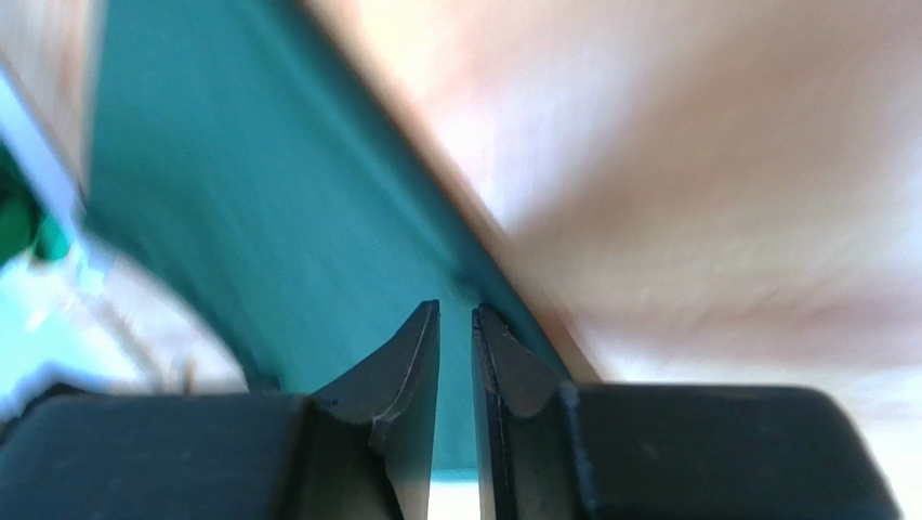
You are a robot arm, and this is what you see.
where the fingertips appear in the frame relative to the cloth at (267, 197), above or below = below
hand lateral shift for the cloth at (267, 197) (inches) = left by 3.3
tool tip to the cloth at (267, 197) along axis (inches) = 2.8
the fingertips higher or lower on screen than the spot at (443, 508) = higher
